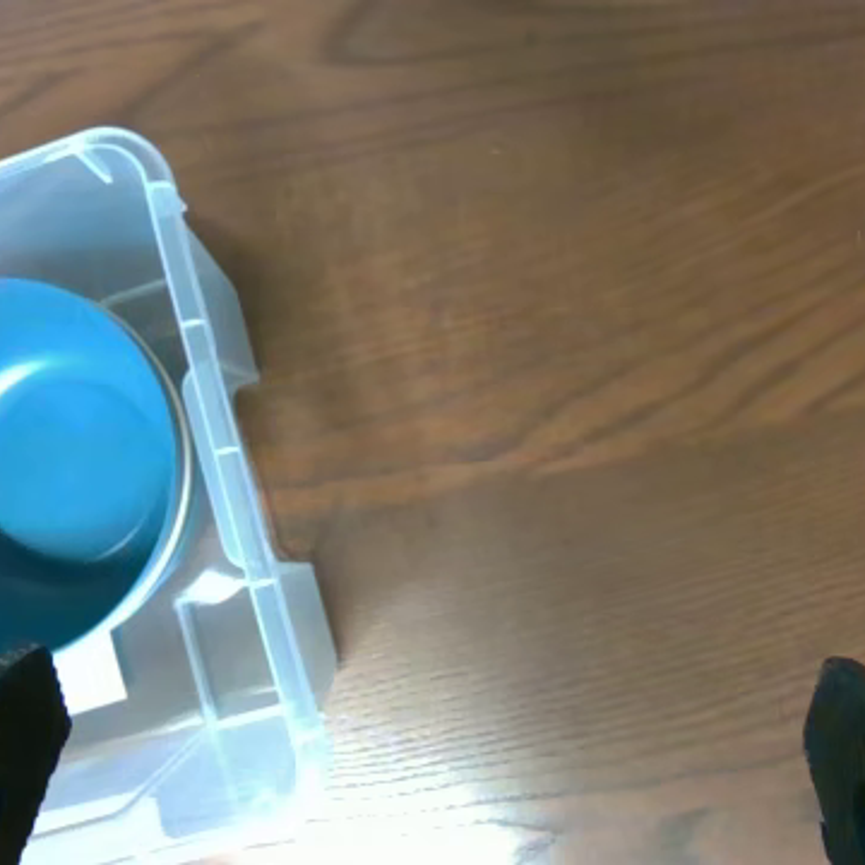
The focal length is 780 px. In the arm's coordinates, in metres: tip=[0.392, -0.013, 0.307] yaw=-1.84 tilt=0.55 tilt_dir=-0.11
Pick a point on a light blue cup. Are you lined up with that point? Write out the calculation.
Light blue cup: at (1, 448)
Going straight down, the gripper lands at: (482, 565)
Offset right in the image ≈ -0.243 m
Offset up in the image ≈ 0.057 m
Image right, in the arm's axes = (cos(yaw), sin(yaw)) = (cos(-1.84), sin(-1.84)) = (-0.266, -0.964)
Image up, in the arm's axes = (-sin(yaw), cos(yaw)) = (0.964, -0.266)
Move = offset right × image right + offset up × image up = -0.243 × (-0.266, -0.964) + 0.057 × (0.964, -0.266) = (0.120, 0.219) m
Target = tip + move = (0.392, -0.013) + (0.120, 0.219) = (0.512, 0.206) m
Distance to move = √(0.120² + 0.219²) = 0.250 m
Lined up (within 0.02 m)? 0.250 ≥ 0.02, so no
